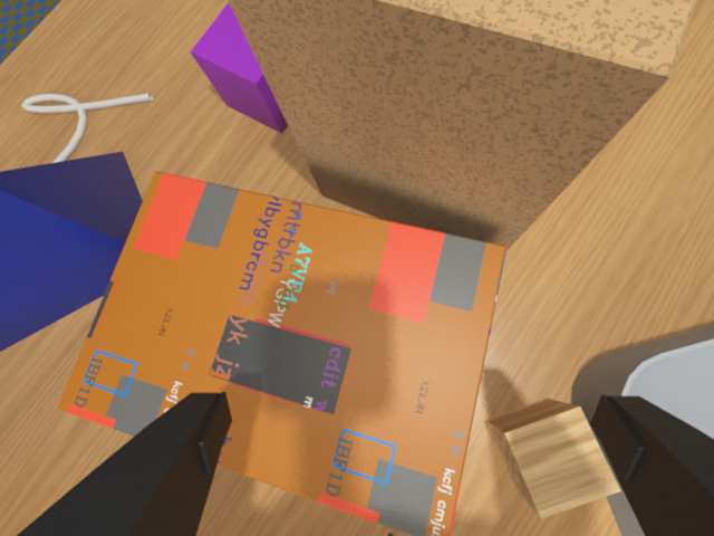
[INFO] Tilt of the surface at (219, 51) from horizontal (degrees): 0°
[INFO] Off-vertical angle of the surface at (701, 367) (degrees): 90°
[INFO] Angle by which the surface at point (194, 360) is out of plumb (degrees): 90°
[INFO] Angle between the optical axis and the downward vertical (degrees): 15°
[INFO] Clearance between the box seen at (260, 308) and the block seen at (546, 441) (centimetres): 1.7 cm
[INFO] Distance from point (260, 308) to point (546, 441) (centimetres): 12.7 cm
